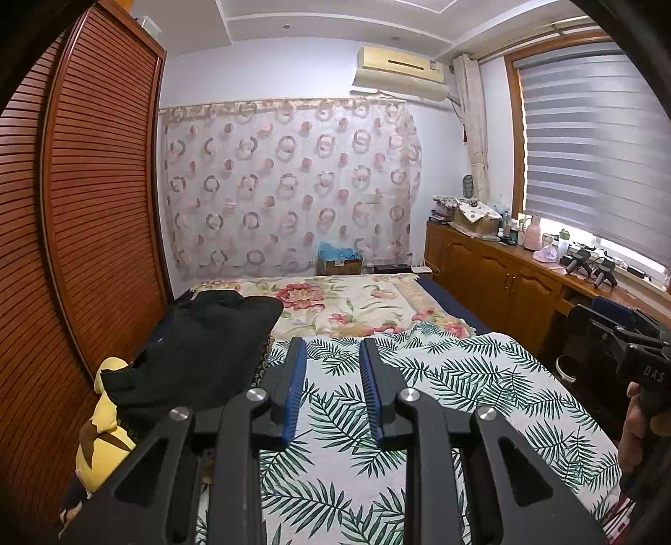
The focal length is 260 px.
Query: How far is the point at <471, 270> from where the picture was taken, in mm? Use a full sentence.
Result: The depth of the point at <471, 270> is 1731 mm.
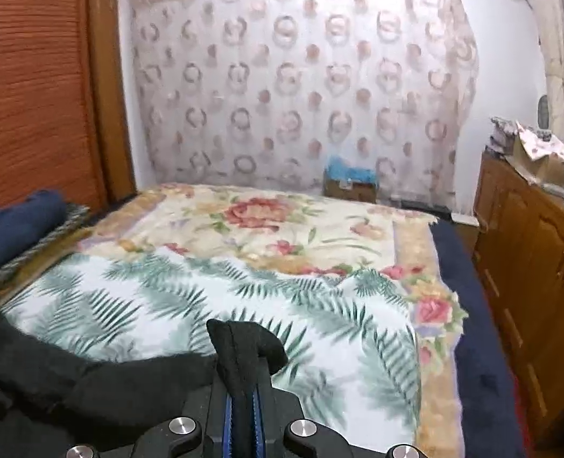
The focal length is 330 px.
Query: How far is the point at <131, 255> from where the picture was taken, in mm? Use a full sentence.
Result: The depth of the point at <131, 255> is 987 mm.
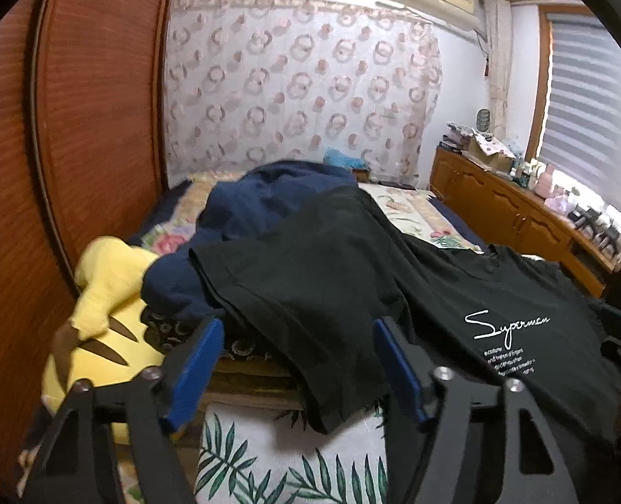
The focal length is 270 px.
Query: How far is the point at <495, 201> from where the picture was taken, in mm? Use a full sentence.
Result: The depth of the point at <495, 201> is 1459 mm.
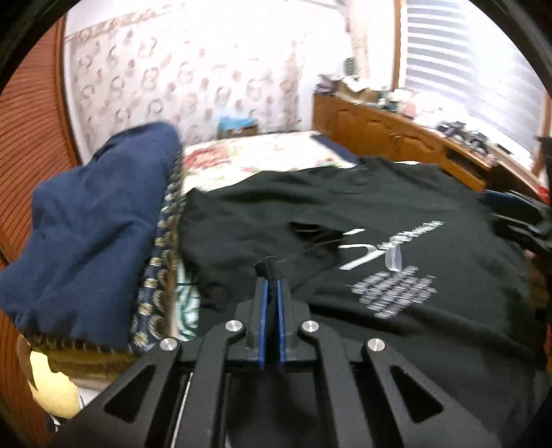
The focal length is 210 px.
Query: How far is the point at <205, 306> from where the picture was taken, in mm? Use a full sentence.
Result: The depth of the point at <205, 306> is 153 mm.
